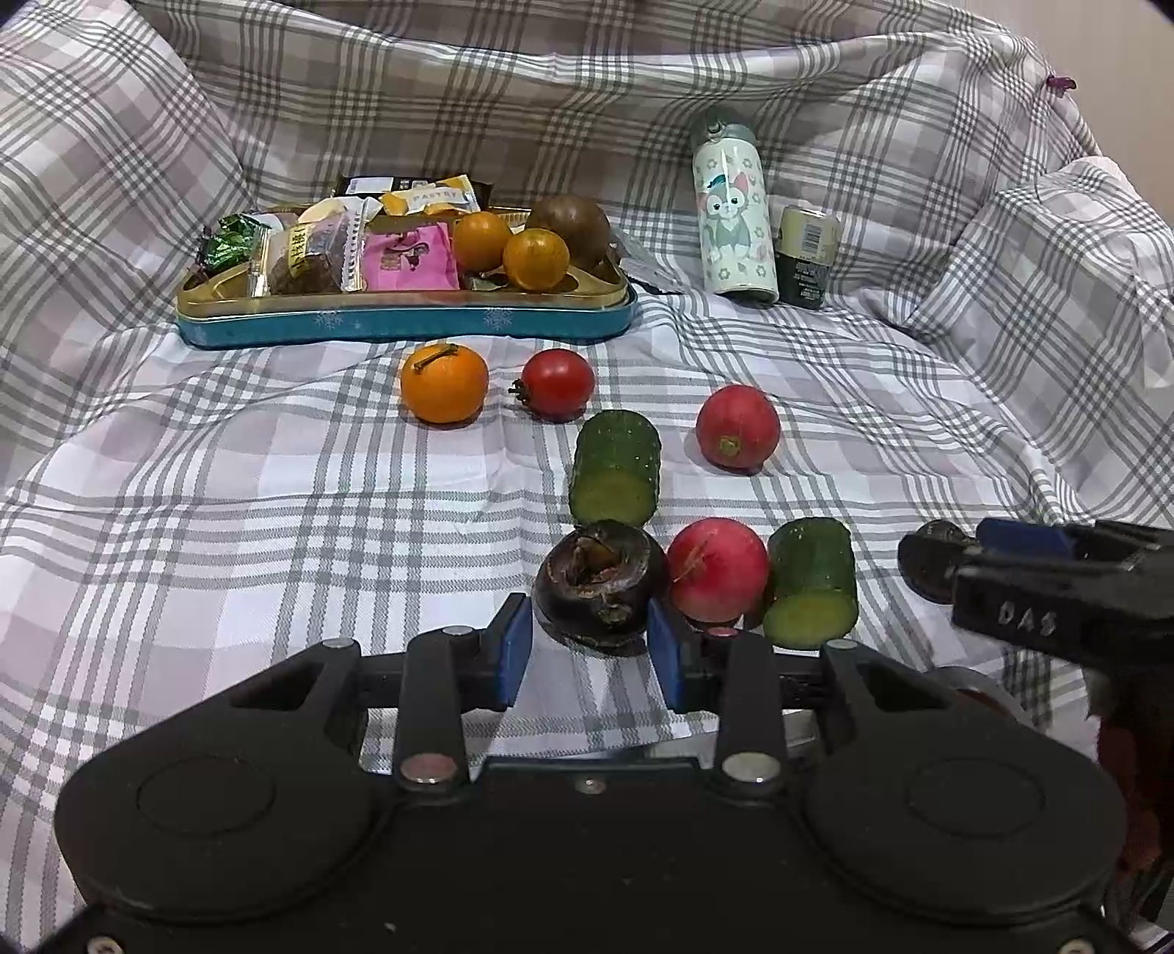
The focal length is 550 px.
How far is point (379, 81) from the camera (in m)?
0.34
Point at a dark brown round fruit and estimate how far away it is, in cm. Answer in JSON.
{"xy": [601, 583], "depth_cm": 17.0}
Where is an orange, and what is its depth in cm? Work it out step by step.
Location: (444, 383)
Endpoints: (400, 384), (489, 384)
Size in pixels = 489 - 400 = 89 px
Physical size ~ 4.2 cm
Depth = focal length * physical size / size in pixels = 550 * 4.2 / 89 = 26.0 cm
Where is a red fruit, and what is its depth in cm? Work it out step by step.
Location: (737, 427)
Endpoints: (716, 467), (760, 390)
Size in pixels = sqrt((760 - 716)**2 + (467 - 390)**2) = 89 px
Physical size ~ 4.3 cm
Depth = focal length * physical size / size in pixels = 550 * 4.3 / 89 = 26.6 cm
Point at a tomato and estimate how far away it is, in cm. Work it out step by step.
Location: (558, 383)
Endpoints: (537, 416), (575, 352)
Size in pixels = sqrt((575 - 537)**2 + (416 - 352)**2) = 74 px
Physical size ~ 3.7 cm
Depth = focal length * physical size / size in pixels = 550 * 3.7 / 74 = 27.5 cm
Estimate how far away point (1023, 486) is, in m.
0.29
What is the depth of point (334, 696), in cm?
7.5
